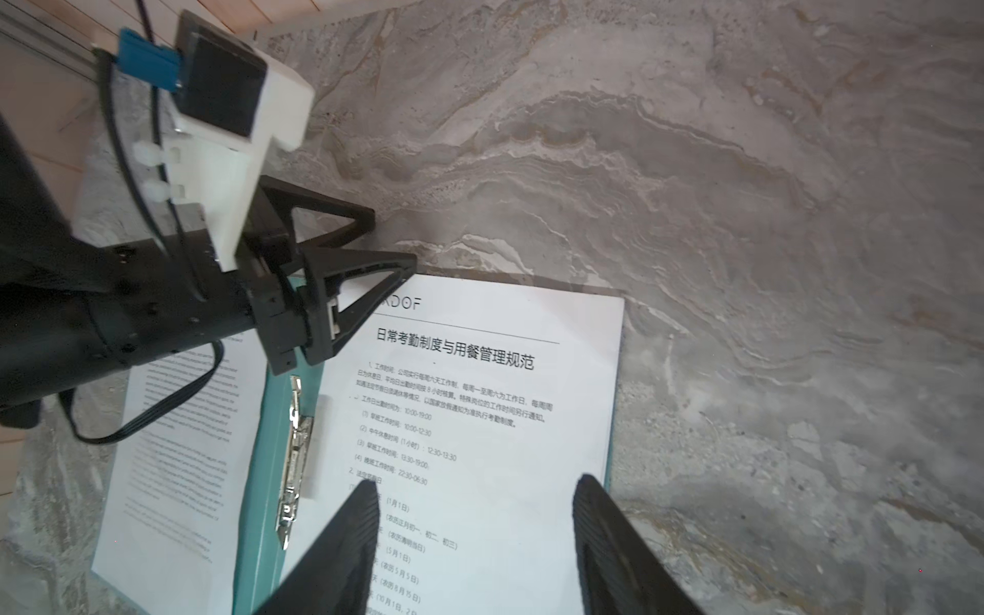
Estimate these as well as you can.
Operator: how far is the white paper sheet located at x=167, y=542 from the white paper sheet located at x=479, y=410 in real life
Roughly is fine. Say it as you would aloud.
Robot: thirty-four centimetres
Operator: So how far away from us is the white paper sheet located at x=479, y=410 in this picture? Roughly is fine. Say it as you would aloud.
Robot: twenty-two centimetres
